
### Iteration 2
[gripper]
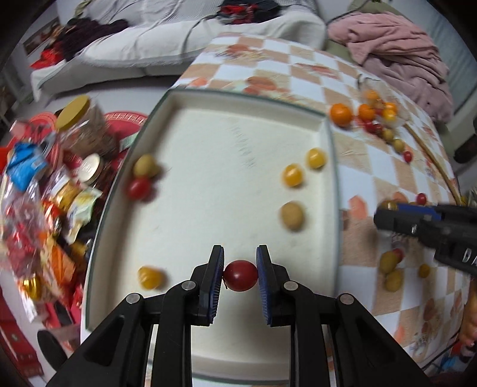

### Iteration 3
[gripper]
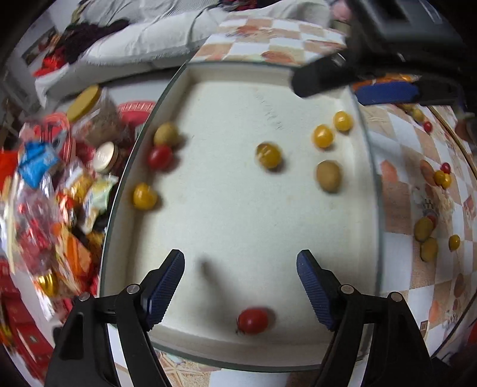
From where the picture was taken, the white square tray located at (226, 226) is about 14.6 centimetres away.
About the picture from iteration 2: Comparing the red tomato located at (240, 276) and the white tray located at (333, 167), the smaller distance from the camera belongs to the red tomato.
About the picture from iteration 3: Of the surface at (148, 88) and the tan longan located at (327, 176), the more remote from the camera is the surface at (148, 88).
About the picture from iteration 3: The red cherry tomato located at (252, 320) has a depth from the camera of 11.2 centimetres.
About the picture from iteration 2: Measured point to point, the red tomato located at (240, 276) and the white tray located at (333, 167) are 14.3 centimetres apart.
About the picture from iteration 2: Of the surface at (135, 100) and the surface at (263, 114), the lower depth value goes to the surface at (263, 114).
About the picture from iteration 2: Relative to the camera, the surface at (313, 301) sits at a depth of 6.6 centimetres.
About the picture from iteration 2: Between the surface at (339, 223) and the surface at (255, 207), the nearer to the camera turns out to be the surface at (339, 223).
